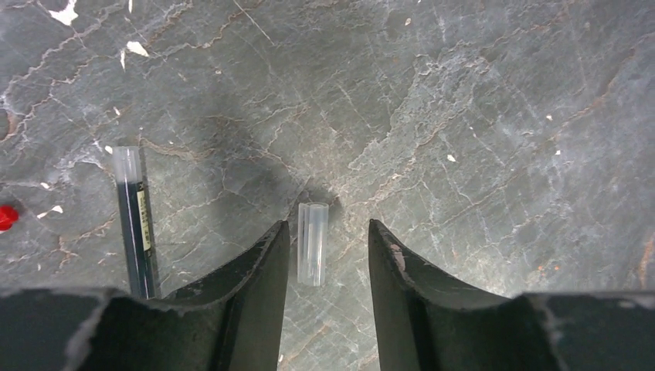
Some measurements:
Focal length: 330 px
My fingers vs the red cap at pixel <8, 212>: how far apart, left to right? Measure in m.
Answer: Left: 0.121 metres
